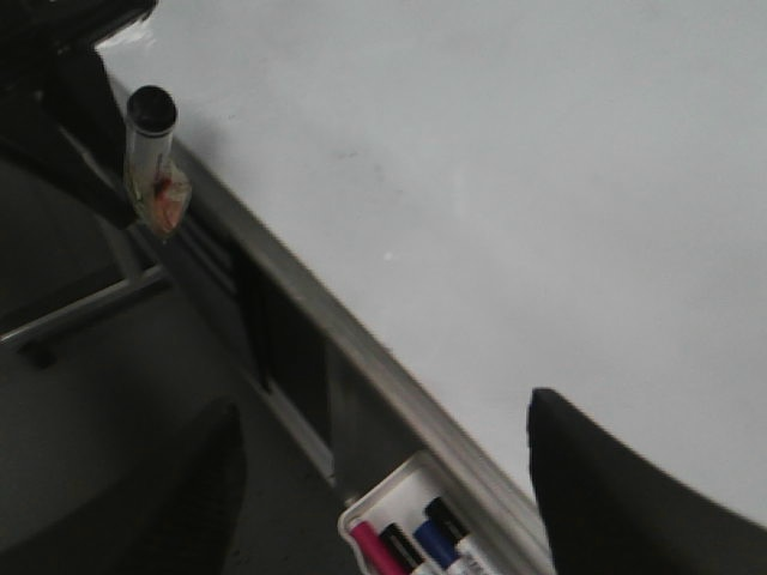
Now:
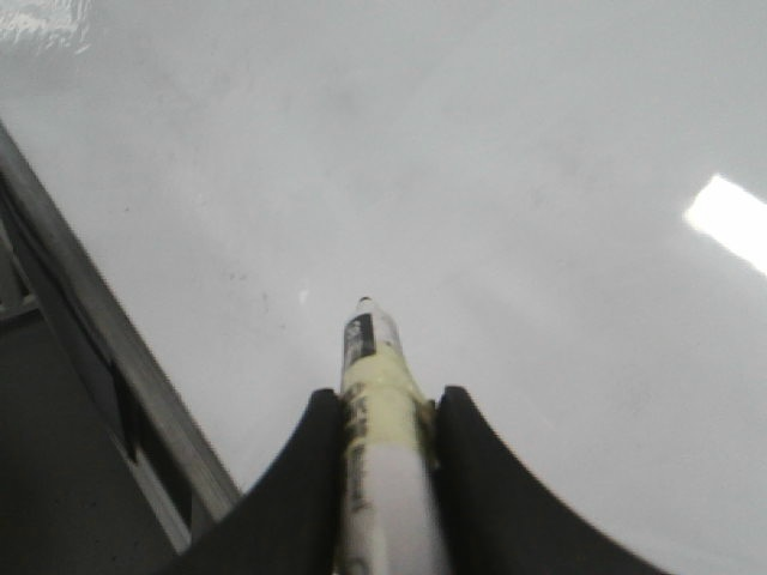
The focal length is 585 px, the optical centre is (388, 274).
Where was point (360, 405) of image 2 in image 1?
moved
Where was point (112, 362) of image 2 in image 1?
[243, 253]
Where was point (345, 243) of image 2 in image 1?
[453, 91]
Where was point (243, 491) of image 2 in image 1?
[385, 346]
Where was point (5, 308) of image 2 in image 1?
[129, 282]
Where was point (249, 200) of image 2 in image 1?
[349, 73]
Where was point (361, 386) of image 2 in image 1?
moved
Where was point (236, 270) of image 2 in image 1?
[346, 143]
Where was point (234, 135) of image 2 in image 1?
[324, 14]
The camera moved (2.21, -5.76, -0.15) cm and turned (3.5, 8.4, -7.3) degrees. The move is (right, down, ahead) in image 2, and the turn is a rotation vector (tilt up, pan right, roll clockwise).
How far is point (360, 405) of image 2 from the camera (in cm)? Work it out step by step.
Match in image 1: it moved, so can't triangulate
Depth: about 10.3 cm
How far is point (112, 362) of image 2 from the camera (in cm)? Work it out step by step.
Match in image 1: (243, 253)
Lens distortion: small
With the camera's turn undone = (243, 253) rotated by (-3.5, -8.4, 7.3) degrees = (150, 264)
Parallax in y = 264 - 362 = -98 px
Pixels from centre = 264 - 274 = -10 px
Depth = (focal length * move down - pixels from centre * move ahead) / parallax = (585 * (-5.76) - (-10) * (-0.15)) / (-98) = (-3369.6 - 1.5) / (-98) = -3371.1 / (-98) = 34.4 cm
